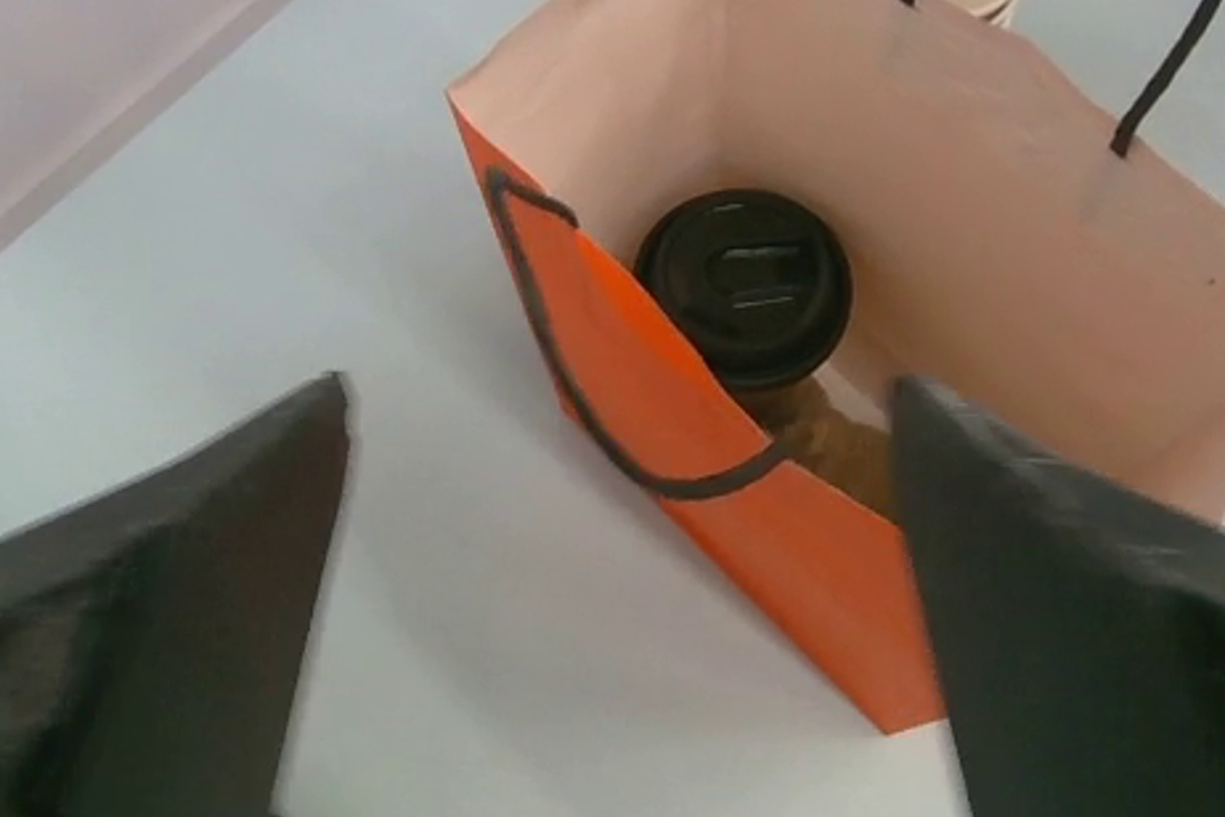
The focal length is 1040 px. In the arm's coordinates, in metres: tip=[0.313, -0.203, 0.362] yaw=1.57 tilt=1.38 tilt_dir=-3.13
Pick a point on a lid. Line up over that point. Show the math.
Lid: pixel (743, 269)
Spot straight below the gripper: (690, 695)
Gap right in the image ≈ 0.030 m
Gap up in the image ≈ 0.145 m
Image right, in the arm's axes = (cos(yaw), sin(yaw)) = (cos(1.57), sin(1.57)) = (0.001, 1.000)
Image up, in the arm's axes = (-sin(yaw), cos(yaw)) = (-1.000, 0.001)
Move = gap right * image right + gap up * image up = 0.030 * (0.001, 1.000) + 0.145 * (-1.000, 0.001) = (-0.145, 0.030) m
New position = tip + move = (0.313, -0.203) + (-0.145, 0.030) = (0.168, -0.173) m
Distance to move = sqrt((-0.145)^2 + 0.030^2) = 0.148 m
Lined up to begin with (within 0.02 m)? 0.148 >= 0.02, so no
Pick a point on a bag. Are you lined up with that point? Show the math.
Bag: pixel (969, 179)
Spot straight below the gripper: (690, 695)
Gap right in the image ≈ 0.101 m
Gap up in the image ≈ 0.131 m
Image right, in the arm's axes = (cos(yaw), sin(yaw)) = (cos(1.57), sin(1.57)) = (0.001, 1.000)
Image up, in the arm's axes = (-sin(yaw), cos(yaw)) = (-1.000, 0.001)
Move = gap right * image right + gap up * image up = 0.101 * (0.001, 1.000) + 0.131 * (-1.000, 0.001) = (-0.131, 0.101) m
New position = tip + move = (0.313, -0.203) + (-0.131, 0.101) = (0.182, -0.102) m
Distance to move = sqrt((-0.131)^2 + 0.101^2) = 0.165 m
Lined up (within 0.02 m)? 0.165 >= 0.02, so no
